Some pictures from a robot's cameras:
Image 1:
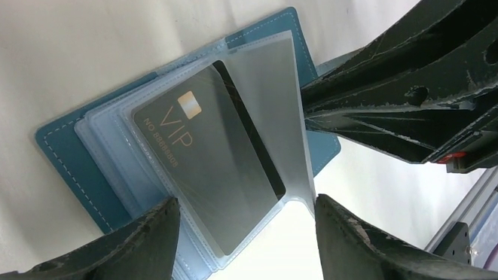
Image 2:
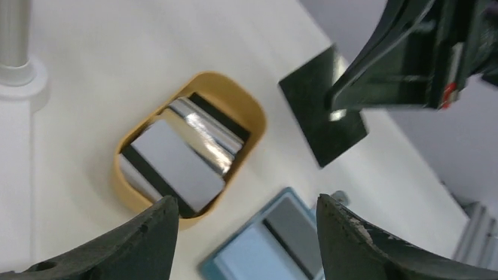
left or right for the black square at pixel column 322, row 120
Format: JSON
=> {"answer": "right"}
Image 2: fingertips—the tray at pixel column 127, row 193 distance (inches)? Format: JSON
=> {"answer_in": 6.6}
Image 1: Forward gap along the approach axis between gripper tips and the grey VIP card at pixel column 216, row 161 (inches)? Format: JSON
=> {"answer_in": 0.9}
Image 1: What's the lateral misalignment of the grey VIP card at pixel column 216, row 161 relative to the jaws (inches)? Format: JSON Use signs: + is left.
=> {"left_in": 0.6}
